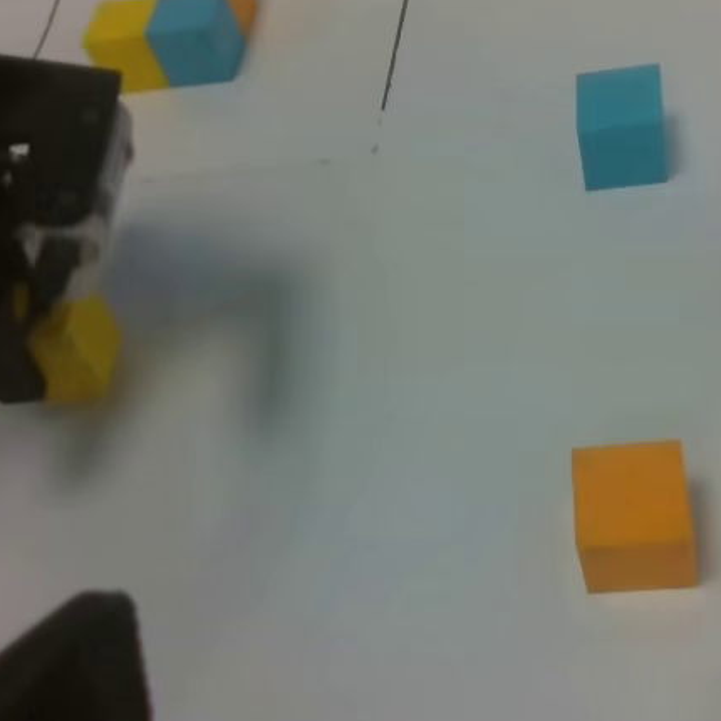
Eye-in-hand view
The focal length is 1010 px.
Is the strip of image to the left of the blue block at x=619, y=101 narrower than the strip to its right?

no

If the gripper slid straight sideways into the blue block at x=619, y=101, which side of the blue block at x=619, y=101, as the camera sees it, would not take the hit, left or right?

right

